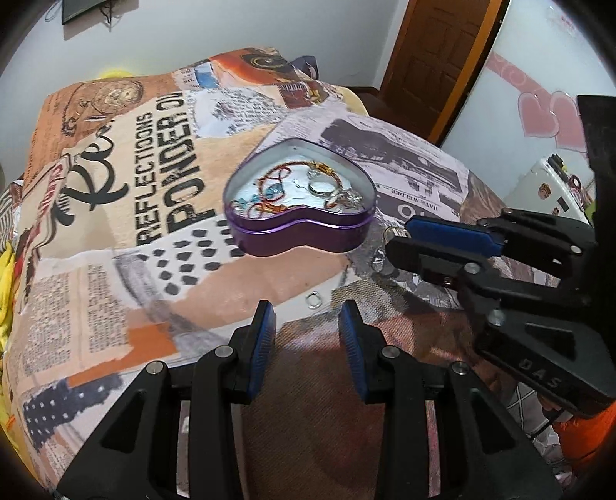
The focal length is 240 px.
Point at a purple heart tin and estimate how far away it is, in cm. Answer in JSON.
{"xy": [308, 224], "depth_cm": 14.3}
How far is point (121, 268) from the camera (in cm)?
12.6
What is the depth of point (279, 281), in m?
0.145
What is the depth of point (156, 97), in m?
0.245
